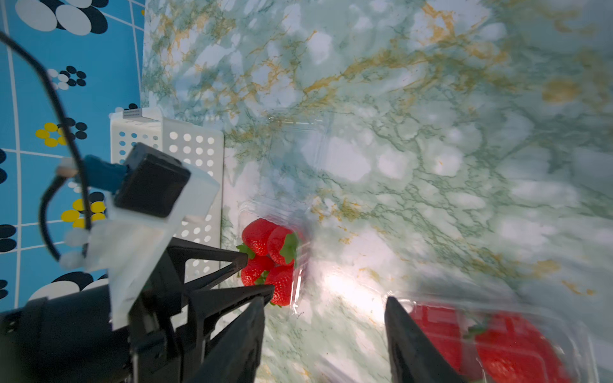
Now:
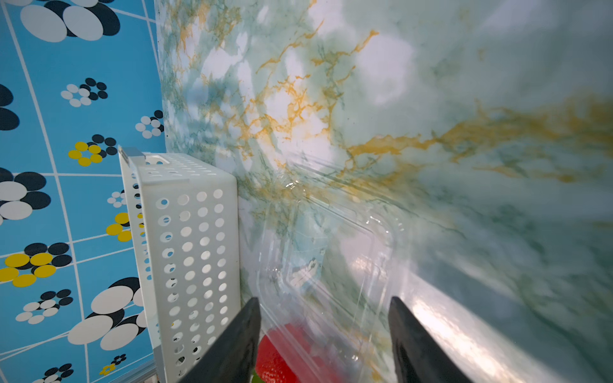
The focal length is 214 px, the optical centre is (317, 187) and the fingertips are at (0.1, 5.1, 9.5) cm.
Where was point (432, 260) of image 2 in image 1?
[343, 131]
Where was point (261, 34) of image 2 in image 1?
[251, 34]
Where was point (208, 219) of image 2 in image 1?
[202, 157]
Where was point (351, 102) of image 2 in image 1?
[305, 65]
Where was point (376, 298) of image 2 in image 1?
[320, 167]
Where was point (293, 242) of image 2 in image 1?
[270, 161]
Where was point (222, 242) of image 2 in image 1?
[211, 180]
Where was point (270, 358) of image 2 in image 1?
[254, 229]
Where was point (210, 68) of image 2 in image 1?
[204, 59]
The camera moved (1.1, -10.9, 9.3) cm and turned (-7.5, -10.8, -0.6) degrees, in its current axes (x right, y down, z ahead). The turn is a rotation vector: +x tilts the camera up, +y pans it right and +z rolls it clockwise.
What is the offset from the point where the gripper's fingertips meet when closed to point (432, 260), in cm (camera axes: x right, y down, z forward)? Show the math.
In image 1: (343, 131)
Lens distortion: small
Without the rotation = (343, 131) rotated by (7.5, 10.8, 0.6) degrees = (389, 97)
Shift in y = 97 − 260 = -163 px
Pixels from centre = 97 − 187 = -90 px
Depth = (focal length × move down − pixels from centre × move ahead) ÷ shift = (214 × (-10.9) − (-90) × 9.3) ÷ (-163) = (-2332.6 − (-837)) ÷ (-163) = -1495.6 ÷ (-163) = 9.2 cm
Right of the camera ≈ 4.9 cm
Down from the camera ≈ 2.9 cm
From the fingertips = (right, down, depth) − fingertips = (4.9, 2.9, 9.2) − (0.1, 5.1, 9.5) = (4.8, -2.2, -0.3) cm
Between the fingers? no
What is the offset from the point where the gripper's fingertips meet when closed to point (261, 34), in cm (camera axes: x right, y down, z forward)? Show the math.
In image 1: (251, 34)
Lens distortion: small, but non-square pixels can throw off triangulation
Estimated depth ≈ 17.0 cm
Right of the camera ≈ -4.5 cm
Down from the camera ≈ -11.4 cm
From the fingertips = (right, down, depth) − fingertips = (-4.5, -11.4, 17.0) − (0.1, 5.1, 9.5) = (-4.6, -16.5, 7.5) cm
Between the fingers? no
